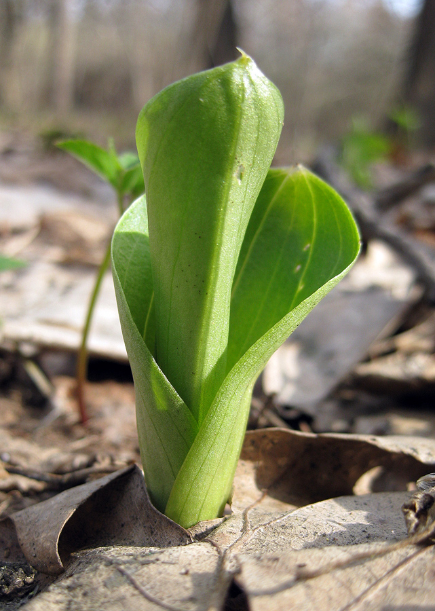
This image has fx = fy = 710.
Q: Next: the young plant sprout at x=217, y=274 or the pale green stem, which is closer to the camera?
A: young plant sprout
Q: What's the biggest dimension of the pale green stem? Measure in inches.
A: 2.8
Q: What does the young plant sprout at x=217, y=274 measure lengthwise? Measure in inches.
A: 3.7
Q: For the young plant sprout at x=217, y=274, is its width over 1 inch? Reply YES or NO.
A: YES
